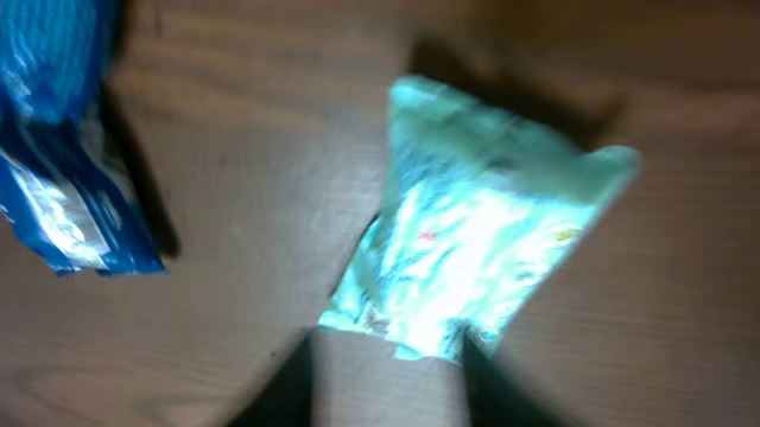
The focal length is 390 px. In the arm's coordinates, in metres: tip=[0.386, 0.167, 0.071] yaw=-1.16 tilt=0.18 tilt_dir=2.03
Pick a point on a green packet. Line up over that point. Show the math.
Green packet: at (496, 196)
Spot straight below the gripper: (399, 258)
Gap right in the picture ~ 0.029 m
Gap up in the picture ~ 0.028 m
Picture right, in the arm's axes = (cos(yaw), sin(yaw)) = (cos(-1.16), sin(-1.16)) = (0.399, -0.917)
Picture up, in the arm's axes = (-sin(yaw), cos(yaw)) = (0.917, 0.399)
Move = gap right * picture right + gap up * picture up = 0.029 * (0.399, -0.917) + 0.028 * (0.917, 0.399) = (0.037, -0.015) m
New position = tip + move = (0.386, 0.167) + (0.037, -0.015) = (0.423, 0.152) m
Distance to move = sqrt(0.037**2 + (-0.015)**2) = 0.040 m
Lined up already (within 0.02 m)? 0.040 >= 0.02, so no
